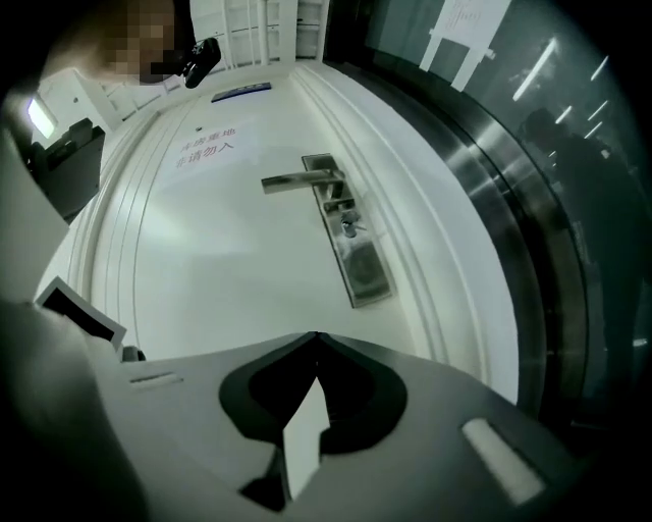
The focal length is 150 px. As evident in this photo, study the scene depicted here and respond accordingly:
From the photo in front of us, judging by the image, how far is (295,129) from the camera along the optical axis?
13.93 inches

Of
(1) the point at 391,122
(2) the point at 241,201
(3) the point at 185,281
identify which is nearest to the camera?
(3) the point at 185,281

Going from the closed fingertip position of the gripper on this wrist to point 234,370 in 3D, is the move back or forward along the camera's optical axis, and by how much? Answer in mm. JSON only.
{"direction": "back", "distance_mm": 54}

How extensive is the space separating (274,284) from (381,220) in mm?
207

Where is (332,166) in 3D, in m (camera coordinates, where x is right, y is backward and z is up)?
(0.017, -0.312, 0.202)

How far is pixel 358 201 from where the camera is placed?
277mm

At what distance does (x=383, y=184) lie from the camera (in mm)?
264

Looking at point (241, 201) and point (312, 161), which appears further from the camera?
point (312, 161)

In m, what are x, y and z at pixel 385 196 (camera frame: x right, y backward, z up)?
(0.111, -0.258, 0.111)

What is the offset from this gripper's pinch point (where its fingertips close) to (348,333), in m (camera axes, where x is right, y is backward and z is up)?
(0.044, -0.113, -0.065)

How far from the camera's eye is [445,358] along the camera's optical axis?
0.590ft

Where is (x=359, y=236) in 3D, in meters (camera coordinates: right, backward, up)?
(0.059, -0.256, 0.036)

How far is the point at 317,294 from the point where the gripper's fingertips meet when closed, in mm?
128

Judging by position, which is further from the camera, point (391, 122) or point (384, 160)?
point (391, 122)

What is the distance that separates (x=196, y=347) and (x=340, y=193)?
36.8 centimetres

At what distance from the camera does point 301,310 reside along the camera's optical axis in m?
0.225

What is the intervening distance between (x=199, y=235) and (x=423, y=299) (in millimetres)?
410

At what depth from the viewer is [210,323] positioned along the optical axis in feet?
0.671

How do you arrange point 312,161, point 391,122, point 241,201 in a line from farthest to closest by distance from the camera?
point 391,122, point 312,161, point 241,201

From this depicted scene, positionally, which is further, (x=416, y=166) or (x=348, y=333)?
(x=416, y=166)

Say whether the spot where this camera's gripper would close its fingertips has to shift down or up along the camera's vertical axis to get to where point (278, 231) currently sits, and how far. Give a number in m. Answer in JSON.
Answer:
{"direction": "up", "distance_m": 0.097}

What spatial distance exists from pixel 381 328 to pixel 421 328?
0.063 meters

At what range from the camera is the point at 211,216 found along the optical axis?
0.844 feet

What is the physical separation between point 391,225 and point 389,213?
0.023 metres

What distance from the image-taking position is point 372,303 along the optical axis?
0.771 feet

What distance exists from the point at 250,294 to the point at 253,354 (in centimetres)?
17.8

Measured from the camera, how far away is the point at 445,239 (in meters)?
0.221
